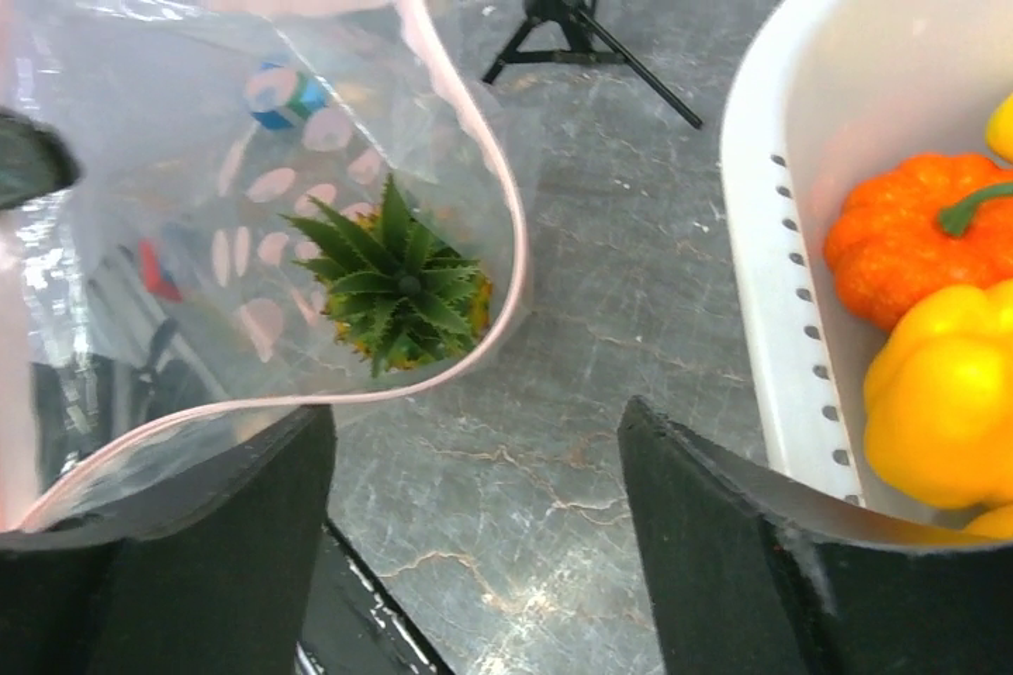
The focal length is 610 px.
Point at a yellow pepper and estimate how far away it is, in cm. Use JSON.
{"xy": [972, 386], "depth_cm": 19.5}
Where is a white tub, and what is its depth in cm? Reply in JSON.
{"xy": [874, 80], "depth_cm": 23.3}
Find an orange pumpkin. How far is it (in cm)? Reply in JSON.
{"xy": [944, 224], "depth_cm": 24.1}
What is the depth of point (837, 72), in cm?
21.7
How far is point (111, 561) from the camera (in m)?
0.060
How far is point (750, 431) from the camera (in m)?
0.305
